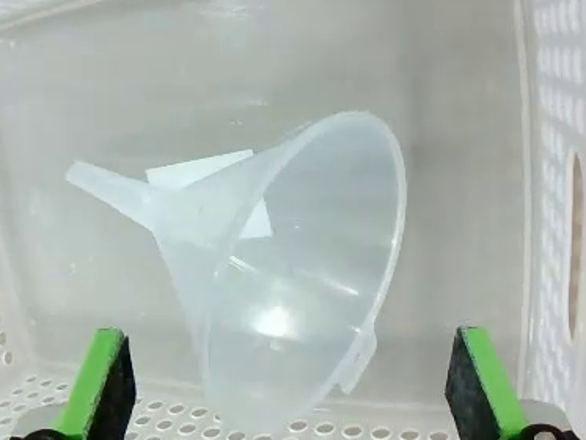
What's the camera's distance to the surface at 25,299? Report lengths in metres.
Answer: Roughly 0.288 m.
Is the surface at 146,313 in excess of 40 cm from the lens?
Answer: No.
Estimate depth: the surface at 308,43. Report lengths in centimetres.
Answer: Roughly 20.1 cm.
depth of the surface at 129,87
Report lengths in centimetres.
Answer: Roughly 22.9 cm.
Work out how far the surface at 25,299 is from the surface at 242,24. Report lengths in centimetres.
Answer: Roughly 19.2 cm.
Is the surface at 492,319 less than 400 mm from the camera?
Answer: Yes.
